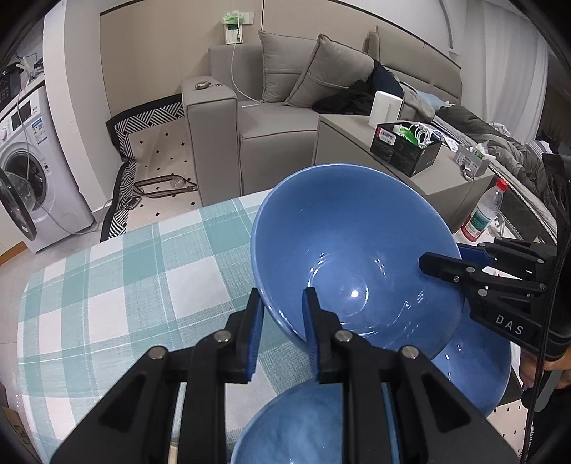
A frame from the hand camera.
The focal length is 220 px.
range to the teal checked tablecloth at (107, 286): 9.8 inches.
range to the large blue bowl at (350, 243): 8.0 inches.
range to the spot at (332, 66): 31.7 inches.
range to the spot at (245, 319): 3.5 inches.
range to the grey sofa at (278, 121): 35.0 inches.
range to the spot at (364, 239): 8.0 inches.
